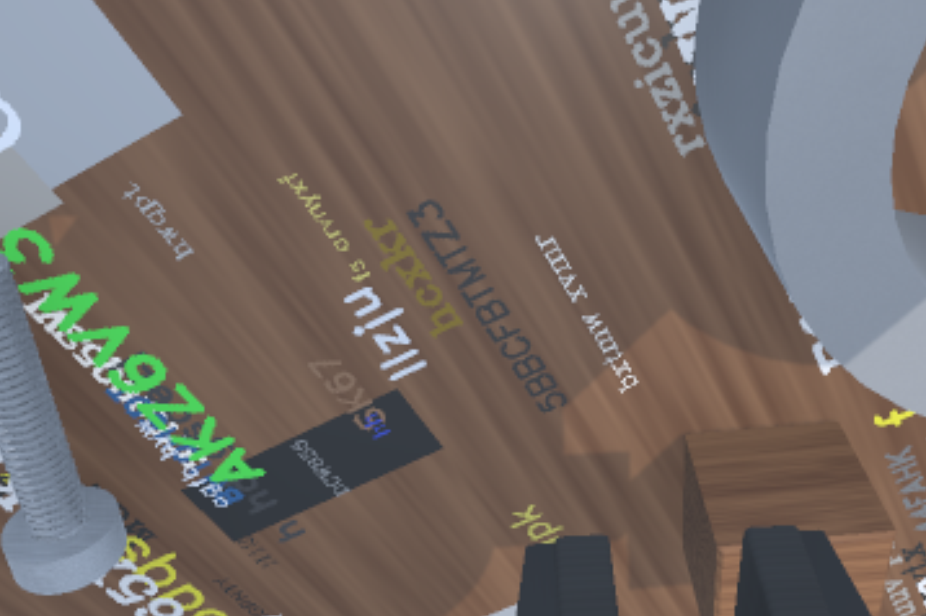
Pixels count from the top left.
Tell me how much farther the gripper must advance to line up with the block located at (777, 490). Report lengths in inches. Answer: 2.4 in.
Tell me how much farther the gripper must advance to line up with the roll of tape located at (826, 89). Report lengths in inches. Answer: 1.3 in.
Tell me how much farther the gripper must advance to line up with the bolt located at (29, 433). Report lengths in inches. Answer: 2.4 in.
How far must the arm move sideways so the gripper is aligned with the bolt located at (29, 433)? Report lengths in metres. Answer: For the bolt located at (29, 433): 0.116 m left.
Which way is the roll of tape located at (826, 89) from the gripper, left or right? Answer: The roll of tape located at (826, 89)? right.
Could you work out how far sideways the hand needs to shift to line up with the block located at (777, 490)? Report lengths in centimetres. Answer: Around 3.4 cm right.
